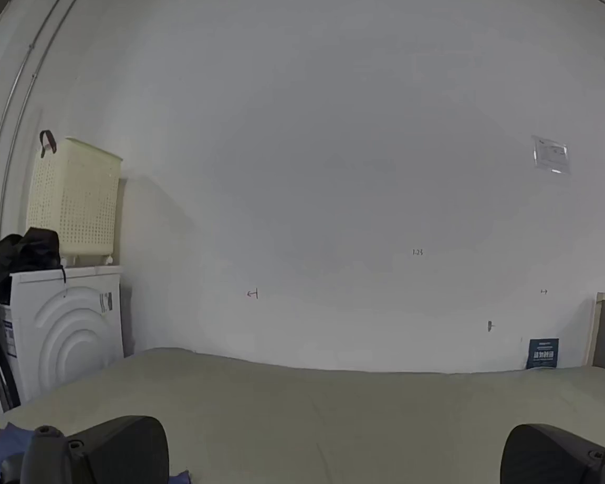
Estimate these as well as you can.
1. Please compare the point at column 202, row 262 and the point at column 440, row 359 and say which is nearer to the camera. Tell me briefly.
It looks like the point at column 440, row 359 is nearer.
2. how far away is the point at column 574, row 204 from the camera in this shot
Tell me briefly.
986 millimeters.
3. What distance separates the point at column 420, row 413 from the camera? Tell me briefly.
Somewhere near 646 millimeters.
